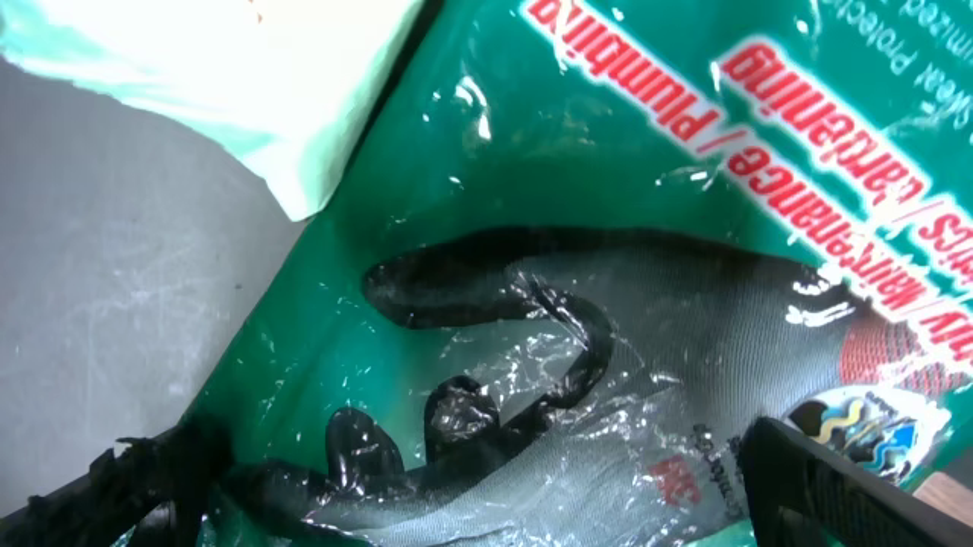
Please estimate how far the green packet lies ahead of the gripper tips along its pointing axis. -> 9mm.
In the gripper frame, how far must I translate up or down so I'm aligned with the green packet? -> Up 37mm.
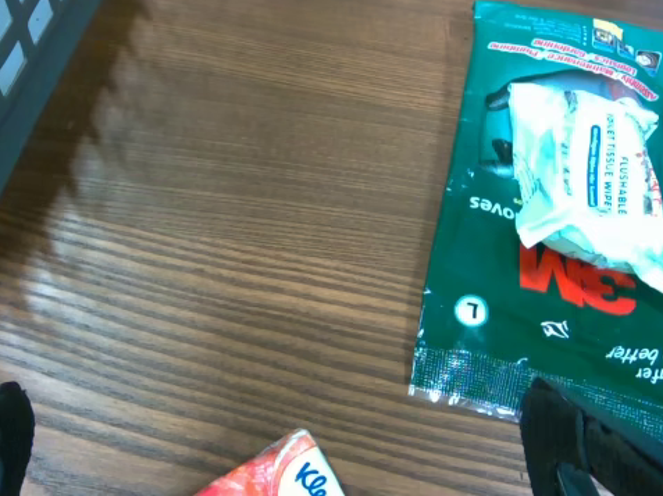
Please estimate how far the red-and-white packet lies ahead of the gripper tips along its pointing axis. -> 42mm.
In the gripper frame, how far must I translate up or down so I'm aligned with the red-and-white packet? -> Down 76mm.
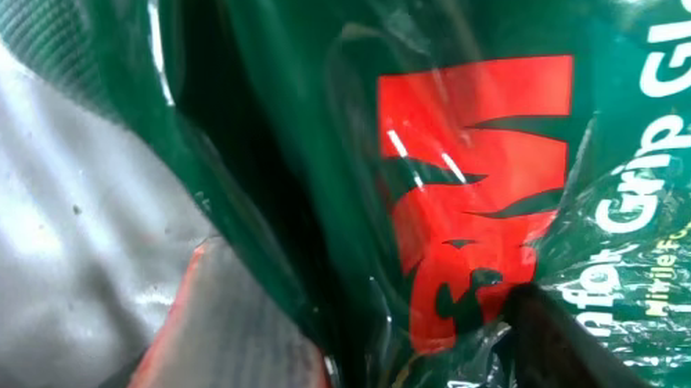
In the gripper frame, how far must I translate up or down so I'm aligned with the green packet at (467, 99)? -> Up 47mm.
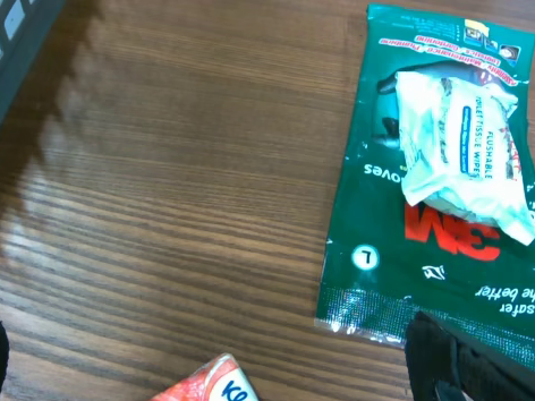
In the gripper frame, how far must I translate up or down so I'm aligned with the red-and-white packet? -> Down 76mm.
